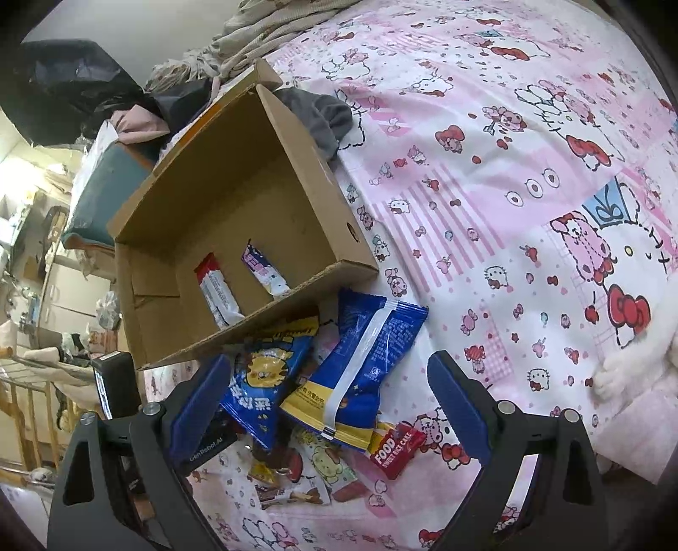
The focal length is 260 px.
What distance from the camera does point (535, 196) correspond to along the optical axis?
0.494 ft

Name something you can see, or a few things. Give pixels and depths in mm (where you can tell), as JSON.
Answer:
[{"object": "blue lion bag", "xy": [263, 378], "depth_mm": 199}, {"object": "blue striped bag", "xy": [360, 360], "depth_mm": 172}, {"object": "grey cloth", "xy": [322, 113], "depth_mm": 266}, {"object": "red cake pack", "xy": [397, 445], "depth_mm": 153}, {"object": "white plush paw", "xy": [627, 368]}]

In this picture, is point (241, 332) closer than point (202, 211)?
Yes

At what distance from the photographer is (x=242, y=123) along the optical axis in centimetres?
20.7

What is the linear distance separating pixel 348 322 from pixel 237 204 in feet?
0.68

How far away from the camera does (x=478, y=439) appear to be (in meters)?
0.06

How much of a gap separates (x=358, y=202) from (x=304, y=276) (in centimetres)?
9.0

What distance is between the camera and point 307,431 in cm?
19.8

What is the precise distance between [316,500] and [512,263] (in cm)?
25.2

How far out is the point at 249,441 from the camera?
23.2 centimetres

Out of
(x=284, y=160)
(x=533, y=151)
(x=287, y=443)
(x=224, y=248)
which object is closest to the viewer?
(x=533, y=151)

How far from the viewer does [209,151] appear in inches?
8.76

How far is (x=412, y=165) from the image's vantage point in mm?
222

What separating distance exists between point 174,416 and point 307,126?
11.73 inches

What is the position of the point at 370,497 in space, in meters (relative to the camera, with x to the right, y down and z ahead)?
(0.034, 0.175, 0.157)

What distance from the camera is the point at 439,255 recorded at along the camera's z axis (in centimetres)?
19.1

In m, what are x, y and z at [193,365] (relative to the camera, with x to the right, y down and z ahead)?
(-0.187, 0.115, 0.314)

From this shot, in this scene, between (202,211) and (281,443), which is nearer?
(281,443)
